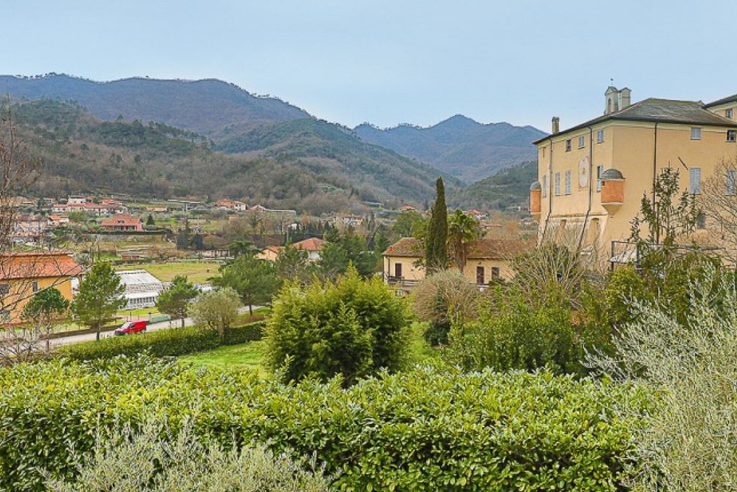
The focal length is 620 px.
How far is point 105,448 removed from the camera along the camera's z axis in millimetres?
5810

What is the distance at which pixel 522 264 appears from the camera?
20264 mm

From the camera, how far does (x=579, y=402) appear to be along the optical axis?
526 centimetres

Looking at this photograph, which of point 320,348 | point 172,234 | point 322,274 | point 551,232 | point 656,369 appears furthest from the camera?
point 172,234

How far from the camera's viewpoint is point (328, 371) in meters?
13.4

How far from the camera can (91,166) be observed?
47.9m

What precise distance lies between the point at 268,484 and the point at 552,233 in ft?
69.6

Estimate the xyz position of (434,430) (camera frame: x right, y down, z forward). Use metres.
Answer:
(0.57, 1.58, 5.13)

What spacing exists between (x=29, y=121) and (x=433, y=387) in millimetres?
49242

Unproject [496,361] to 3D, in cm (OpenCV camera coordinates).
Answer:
(258, 232, 1198)

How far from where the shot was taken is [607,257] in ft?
87.8

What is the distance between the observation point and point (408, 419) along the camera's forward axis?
5.45 metres

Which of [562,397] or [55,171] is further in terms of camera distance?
[55,171]

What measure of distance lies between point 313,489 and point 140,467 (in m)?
1.19

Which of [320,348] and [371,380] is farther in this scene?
[320,348]

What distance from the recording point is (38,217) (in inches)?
602

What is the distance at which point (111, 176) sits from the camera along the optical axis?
5037 centimetres

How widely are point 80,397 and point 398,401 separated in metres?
3.40

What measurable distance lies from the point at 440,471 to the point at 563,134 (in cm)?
3287

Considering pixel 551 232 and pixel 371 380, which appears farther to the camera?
pixel 551 232

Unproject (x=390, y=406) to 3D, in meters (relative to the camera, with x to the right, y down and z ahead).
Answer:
(0.22, 1.48, 5.61)

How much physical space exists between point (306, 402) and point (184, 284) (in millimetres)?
25725

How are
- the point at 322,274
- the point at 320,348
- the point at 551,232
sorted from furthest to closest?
1. the point at 322,274
2. the point at 551,232
3. the point at 320,348
